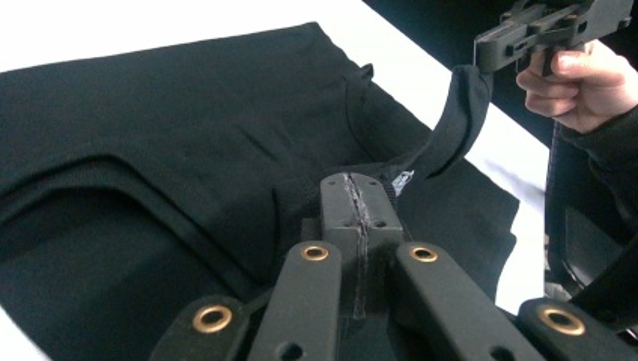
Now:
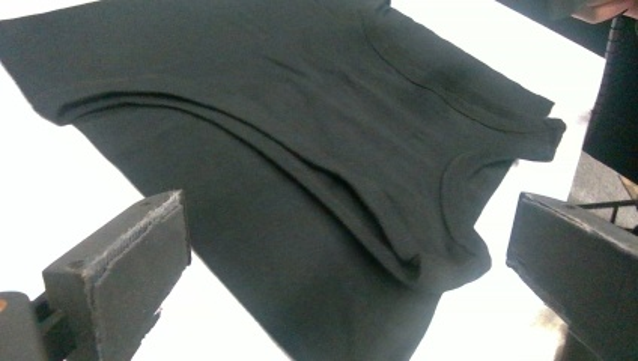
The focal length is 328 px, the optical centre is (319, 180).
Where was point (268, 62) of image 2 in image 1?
[250, 153]
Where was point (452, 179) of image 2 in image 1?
hidden
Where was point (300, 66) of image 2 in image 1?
[285, 159]
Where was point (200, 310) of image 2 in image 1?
out of view
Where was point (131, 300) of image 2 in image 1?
on the gripper
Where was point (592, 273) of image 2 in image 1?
on the gripper
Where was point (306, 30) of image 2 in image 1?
[288, 108]
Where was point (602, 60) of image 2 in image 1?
[538, 148]
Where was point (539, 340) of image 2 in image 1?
out of view
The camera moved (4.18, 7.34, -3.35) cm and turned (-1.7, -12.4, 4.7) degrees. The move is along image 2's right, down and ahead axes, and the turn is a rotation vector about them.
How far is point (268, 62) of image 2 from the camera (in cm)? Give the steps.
Same point in image 1: (250, 153)
Lens distortion: small
Corrected for the turn = (250, 153) rotated by (1.7, 12.4, -4.7) degrees = (319, 147)
Shift in y = 147 - 62 = 85 px
Pixels from centre = 147 - 180 = -33 px
Depth = (focal length * move down - pixels from centre * move ahead) / shift = (328 * 7.34 - (-33) * (-3.35)) / 85 = (2407.52 - 110.55) / 85 = 2296.97 / 85 = 27.0 cm
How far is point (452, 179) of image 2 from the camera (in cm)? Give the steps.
Same point in image 1: hidden, so can't triangulate
Estimated depth ≈ 24.2 cm
